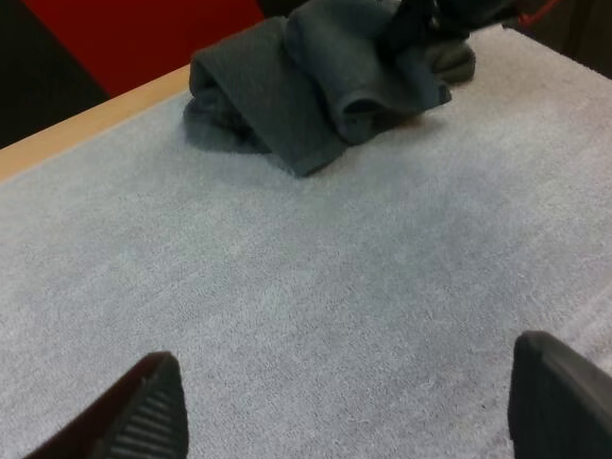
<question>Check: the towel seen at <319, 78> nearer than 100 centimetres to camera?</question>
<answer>Yes</answer>
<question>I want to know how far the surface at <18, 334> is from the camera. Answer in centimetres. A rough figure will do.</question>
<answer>44 centimetres</answer>
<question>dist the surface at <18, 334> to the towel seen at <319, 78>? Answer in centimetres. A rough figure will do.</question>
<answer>30 centimetres</answer>
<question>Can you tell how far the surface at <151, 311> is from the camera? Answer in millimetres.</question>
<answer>447 millimetres</answer>
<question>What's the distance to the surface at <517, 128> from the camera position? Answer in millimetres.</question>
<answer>549 millimetres</answer>
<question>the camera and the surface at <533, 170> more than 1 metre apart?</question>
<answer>No</answer>
